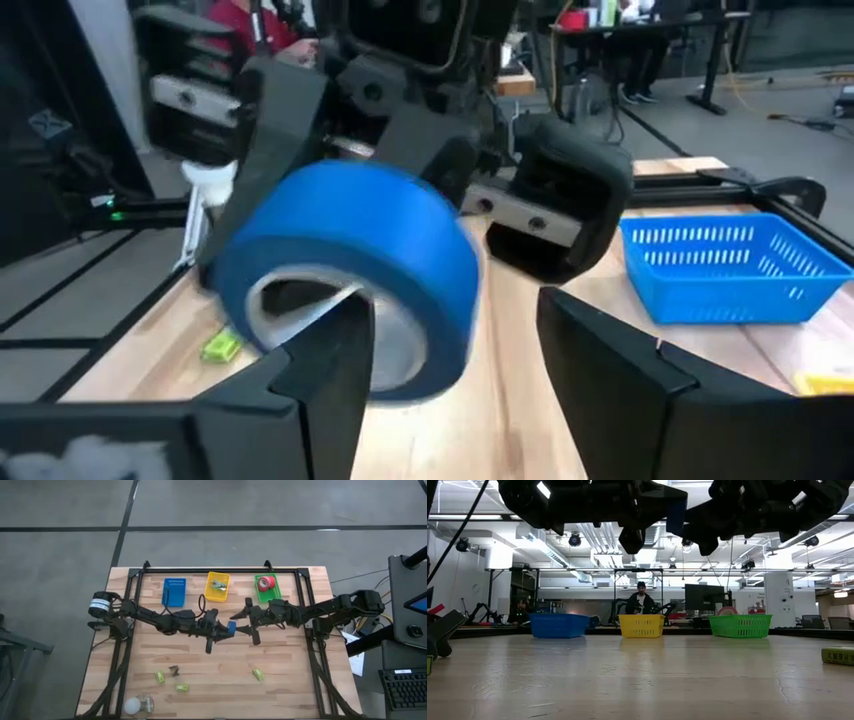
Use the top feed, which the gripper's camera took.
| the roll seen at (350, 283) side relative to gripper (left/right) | left |
